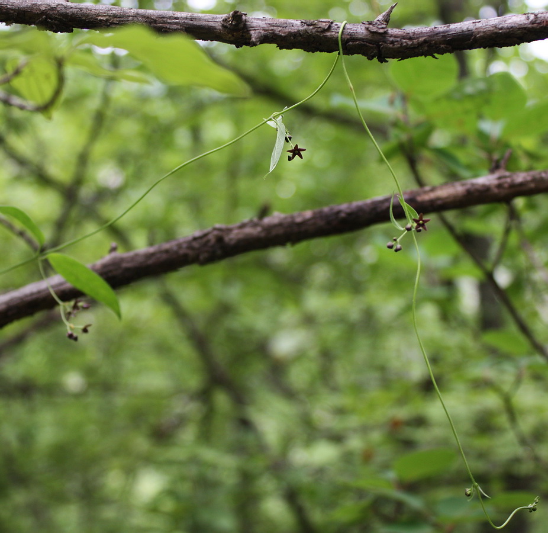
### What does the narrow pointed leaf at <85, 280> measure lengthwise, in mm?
around 51 millimeters

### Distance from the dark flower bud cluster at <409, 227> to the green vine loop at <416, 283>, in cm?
around 2.9 centimeters

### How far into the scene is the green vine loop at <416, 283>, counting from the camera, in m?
around 0.357 meters

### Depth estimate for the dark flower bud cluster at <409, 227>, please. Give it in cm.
around 36.4 centimeters

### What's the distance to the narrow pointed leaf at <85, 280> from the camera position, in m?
around 0.389 meters

